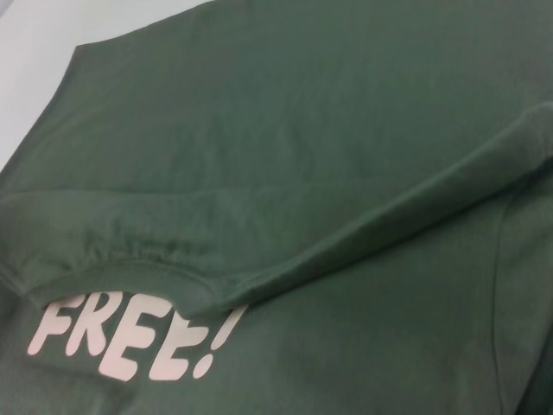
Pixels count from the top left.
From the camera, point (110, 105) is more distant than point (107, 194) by 0.091 m.
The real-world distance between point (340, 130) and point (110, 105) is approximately 0.275 m.
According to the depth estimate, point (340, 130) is 0.336 m from the camera.
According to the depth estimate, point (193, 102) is 0.443 m from the camera.
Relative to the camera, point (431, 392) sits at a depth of 0.211 m.
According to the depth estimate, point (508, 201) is 0.238 m from the camera.
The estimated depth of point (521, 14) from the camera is 0.321 m.
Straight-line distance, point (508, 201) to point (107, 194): 0.303 m.
